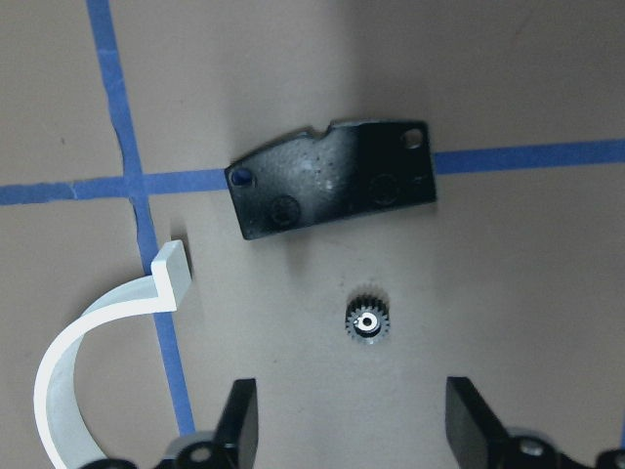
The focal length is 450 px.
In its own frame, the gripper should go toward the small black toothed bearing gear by 13mm right and 7mm up.
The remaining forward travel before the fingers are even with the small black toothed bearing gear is 63mm.
